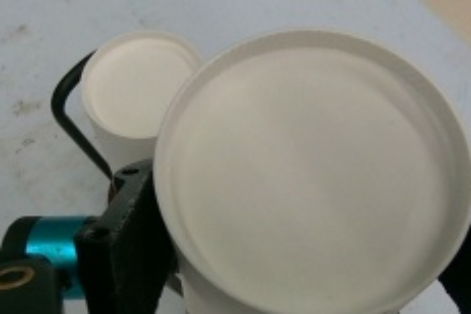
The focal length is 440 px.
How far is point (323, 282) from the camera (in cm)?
8.6
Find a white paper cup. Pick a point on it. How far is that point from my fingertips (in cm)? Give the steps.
Where the fingertips would meet: at (297, 245), depth ~ 11.2 cm
White paper cup: at (141, 66), depth ~ 18.8 cm
Ahead = object depth - fingertip depth = 18.8 - 11.2 = 7.6 cm
Right of the fingertips ~ -6.0 cm
Down from the fingertips ~ -7.0 cm
Straight-line distance = sqrt(ahead**2 + right**2 + down**2) = sqrt(7.6**2 + (-6.0)**2 + (-7.0)**2) = 11.9 cm
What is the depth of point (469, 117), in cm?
35.2
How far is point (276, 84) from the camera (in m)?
0.10
